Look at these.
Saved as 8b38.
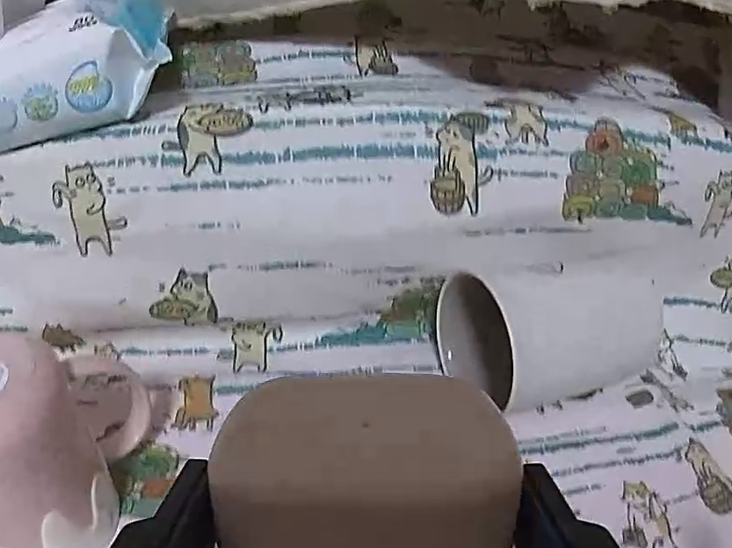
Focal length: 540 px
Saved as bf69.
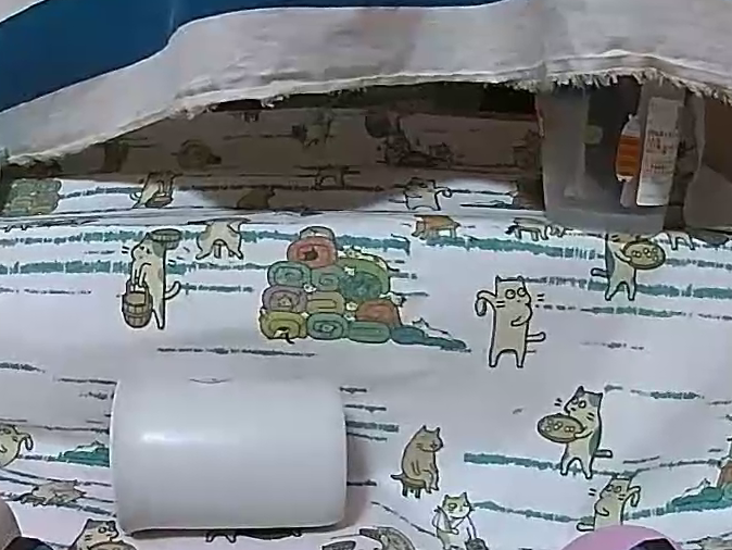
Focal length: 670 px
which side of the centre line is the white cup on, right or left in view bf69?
left
